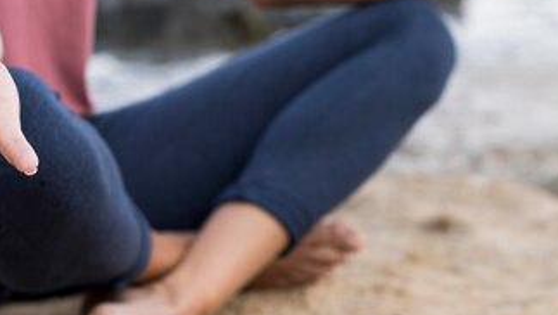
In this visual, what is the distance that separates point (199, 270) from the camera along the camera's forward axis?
1.96 metres

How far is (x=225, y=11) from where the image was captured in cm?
652

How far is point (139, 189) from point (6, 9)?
390 mm

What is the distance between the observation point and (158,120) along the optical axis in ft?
7.00

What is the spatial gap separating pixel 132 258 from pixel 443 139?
2.63 meters

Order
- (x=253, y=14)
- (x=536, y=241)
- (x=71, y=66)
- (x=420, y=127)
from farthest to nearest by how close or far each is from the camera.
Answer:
(x=253, y=14) > (x=420, y=127) > (x=536, y=241) > (x=71, y=66)

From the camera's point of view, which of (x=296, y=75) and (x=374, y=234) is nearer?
(x=296, y=75)

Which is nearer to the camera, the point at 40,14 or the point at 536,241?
the point at 40,14

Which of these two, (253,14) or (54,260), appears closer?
(54,260)

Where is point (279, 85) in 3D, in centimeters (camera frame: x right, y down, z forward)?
(0, -12, 219)

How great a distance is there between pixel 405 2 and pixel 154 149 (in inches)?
20.0

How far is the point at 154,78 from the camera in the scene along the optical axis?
5.42m

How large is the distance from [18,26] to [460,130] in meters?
2.72

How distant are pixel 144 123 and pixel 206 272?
310 millimetres

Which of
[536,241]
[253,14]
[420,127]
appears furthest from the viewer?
[253,14]

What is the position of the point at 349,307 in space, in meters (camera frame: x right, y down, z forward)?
(0.12, 0.26, 2.21)

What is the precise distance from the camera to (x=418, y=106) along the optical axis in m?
2.15

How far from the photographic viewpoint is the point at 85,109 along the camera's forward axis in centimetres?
213

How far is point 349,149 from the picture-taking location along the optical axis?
2.10 meters

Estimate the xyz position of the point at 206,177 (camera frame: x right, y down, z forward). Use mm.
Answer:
(-122, 33, 2136)

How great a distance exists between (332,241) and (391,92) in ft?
0.93

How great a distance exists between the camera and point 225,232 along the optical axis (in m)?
2.01

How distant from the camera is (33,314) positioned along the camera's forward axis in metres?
2.14
